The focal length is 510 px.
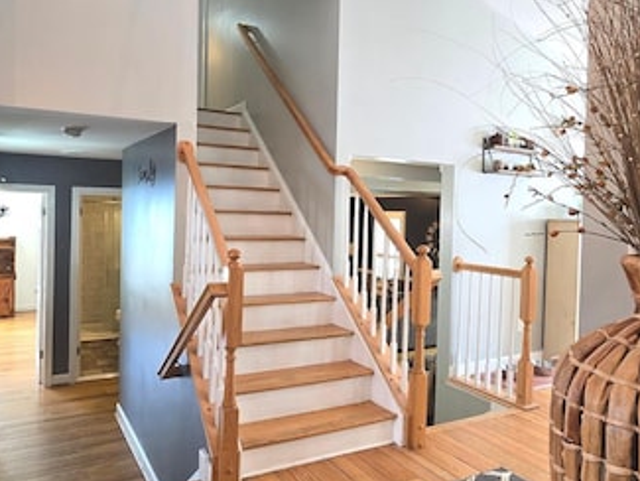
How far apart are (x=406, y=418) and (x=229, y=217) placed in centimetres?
187

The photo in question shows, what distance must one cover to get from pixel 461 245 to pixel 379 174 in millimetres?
984

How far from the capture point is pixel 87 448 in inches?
165

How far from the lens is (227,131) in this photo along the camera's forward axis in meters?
4.52

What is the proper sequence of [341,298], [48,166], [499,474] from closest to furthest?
[499,474], [341,298], [48,166]

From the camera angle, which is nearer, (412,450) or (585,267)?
(585,267)

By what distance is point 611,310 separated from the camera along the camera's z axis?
1.64 m

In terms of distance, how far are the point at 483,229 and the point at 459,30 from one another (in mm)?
1740

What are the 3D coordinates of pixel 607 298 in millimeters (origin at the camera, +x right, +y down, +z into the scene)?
(899, 179, 1643)

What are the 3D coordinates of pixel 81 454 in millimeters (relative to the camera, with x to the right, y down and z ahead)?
(-1949, 1735, 4082)

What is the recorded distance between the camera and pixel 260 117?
4549 mm

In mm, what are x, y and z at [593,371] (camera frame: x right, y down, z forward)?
(459, 219, 885)

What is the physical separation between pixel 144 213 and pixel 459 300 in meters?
2.73

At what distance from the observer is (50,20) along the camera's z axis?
276cm

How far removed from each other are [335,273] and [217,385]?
4.26ft

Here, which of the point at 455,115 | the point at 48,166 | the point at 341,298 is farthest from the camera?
the point at 48,166

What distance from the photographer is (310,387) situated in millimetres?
2981

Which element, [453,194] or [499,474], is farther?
[453,194]

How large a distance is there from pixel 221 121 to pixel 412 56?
72.1 inches

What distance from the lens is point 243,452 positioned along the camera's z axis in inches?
100

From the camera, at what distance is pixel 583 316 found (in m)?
1.74

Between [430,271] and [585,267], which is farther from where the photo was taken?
[430,271]

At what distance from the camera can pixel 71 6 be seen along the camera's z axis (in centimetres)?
281
